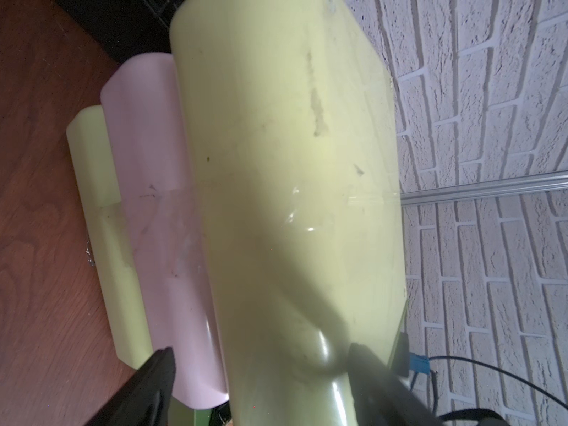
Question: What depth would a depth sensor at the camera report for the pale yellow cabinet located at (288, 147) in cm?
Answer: 8.2 centimetres

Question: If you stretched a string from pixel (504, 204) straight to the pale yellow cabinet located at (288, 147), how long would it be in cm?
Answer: 83.2 centimetres

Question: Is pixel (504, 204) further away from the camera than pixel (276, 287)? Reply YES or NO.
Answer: YES

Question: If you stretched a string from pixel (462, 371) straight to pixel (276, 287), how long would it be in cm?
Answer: 74.8 centimetres

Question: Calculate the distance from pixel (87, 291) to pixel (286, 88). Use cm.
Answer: 24.1 centimetres

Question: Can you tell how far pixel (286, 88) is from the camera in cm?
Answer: 8.1 centimetres

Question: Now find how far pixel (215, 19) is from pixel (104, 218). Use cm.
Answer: 15.5 centimetres

